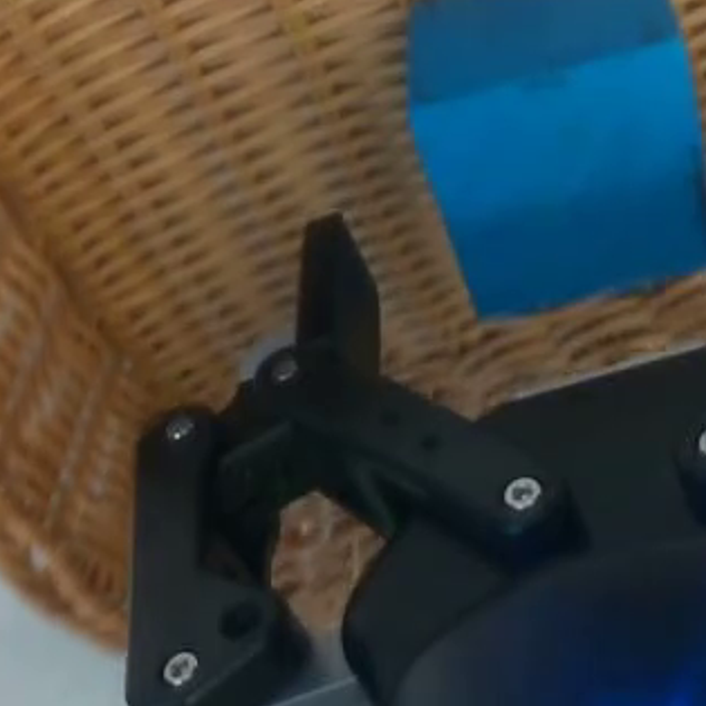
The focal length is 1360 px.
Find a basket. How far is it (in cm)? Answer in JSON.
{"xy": [48, 59], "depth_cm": 29.2}
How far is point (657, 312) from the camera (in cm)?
32.7
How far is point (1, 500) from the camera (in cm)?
30.1
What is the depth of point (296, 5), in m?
0.285
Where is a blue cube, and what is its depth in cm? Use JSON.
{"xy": [556, 131], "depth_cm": 24.4}
